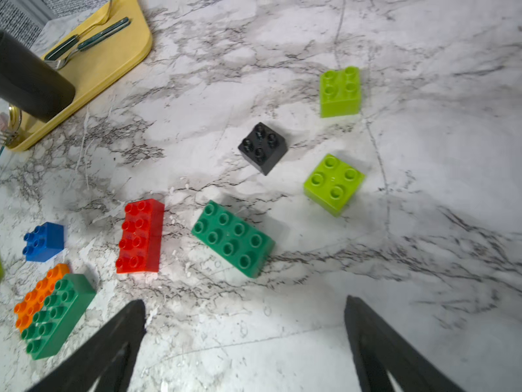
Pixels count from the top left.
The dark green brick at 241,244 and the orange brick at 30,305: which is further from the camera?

the orange brick

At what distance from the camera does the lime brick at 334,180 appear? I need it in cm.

16.3 centimetres

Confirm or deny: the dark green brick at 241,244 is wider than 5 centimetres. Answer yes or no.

no

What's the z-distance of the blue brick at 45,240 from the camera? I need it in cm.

25.2 centimetres

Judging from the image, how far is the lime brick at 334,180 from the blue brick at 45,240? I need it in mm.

314 millimetres

